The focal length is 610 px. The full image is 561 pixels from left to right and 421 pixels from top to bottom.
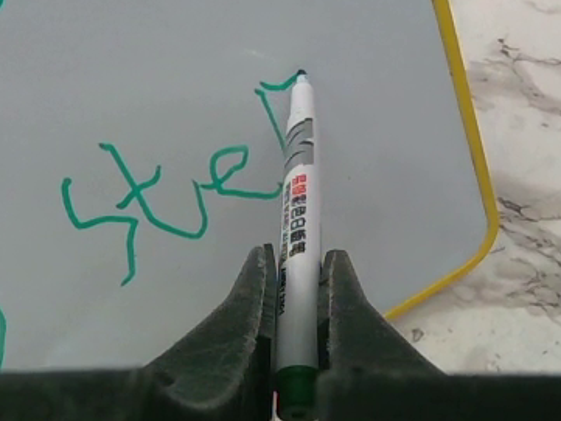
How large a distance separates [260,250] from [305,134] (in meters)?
0.051

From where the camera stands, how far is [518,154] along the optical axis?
1.150 ft

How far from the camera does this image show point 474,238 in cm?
29.7

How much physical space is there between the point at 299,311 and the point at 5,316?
151mm

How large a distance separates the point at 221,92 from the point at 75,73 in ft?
0.155

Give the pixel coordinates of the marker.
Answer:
(296, 174)

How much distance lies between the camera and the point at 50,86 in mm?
193

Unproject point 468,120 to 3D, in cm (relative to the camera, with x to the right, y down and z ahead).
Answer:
(8.1, -3.9, 25.4)

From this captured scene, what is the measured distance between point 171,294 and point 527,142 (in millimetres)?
229

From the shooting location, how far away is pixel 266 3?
0.201 meters

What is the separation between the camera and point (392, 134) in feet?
0.806

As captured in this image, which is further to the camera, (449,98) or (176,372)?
(449,98)

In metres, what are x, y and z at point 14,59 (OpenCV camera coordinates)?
(-0.079, -0.045, 0.186)

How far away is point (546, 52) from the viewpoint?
0.379 meters

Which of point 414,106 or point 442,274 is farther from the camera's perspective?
point 442,274

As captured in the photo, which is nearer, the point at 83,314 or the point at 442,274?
the point at 83,314

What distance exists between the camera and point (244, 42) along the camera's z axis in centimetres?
20.5

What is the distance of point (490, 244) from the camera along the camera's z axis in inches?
11.84
